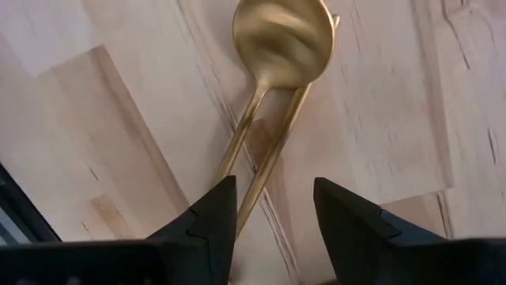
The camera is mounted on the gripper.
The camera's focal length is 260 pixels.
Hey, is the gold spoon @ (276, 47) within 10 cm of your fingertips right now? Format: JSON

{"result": true}

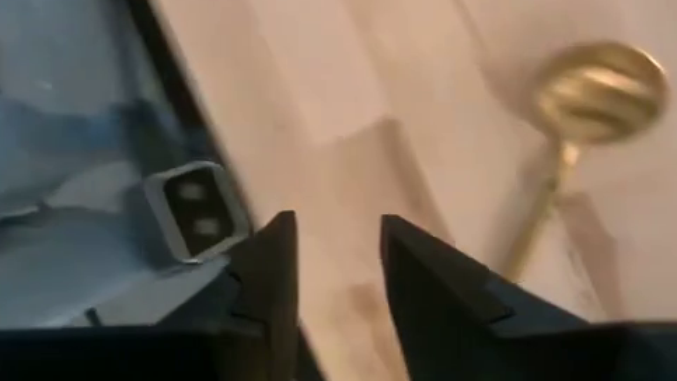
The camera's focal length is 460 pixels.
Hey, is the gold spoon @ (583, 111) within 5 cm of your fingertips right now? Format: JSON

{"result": false}

